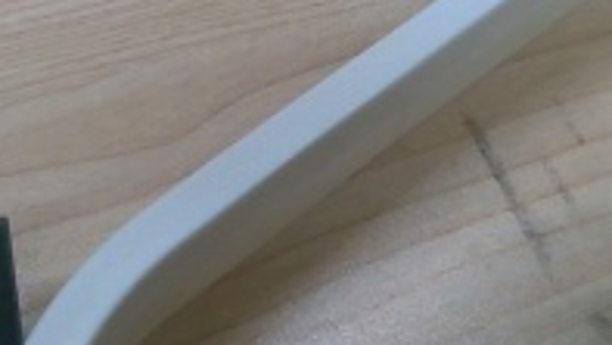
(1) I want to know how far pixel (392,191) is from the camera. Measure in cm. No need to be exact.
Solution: 11
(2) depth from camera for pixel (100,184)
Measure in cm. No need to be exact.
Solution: 11
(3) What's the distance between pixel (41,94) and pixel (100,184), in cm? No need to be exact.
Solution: 2
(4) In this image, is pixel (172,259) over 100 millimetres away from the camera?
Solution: No.
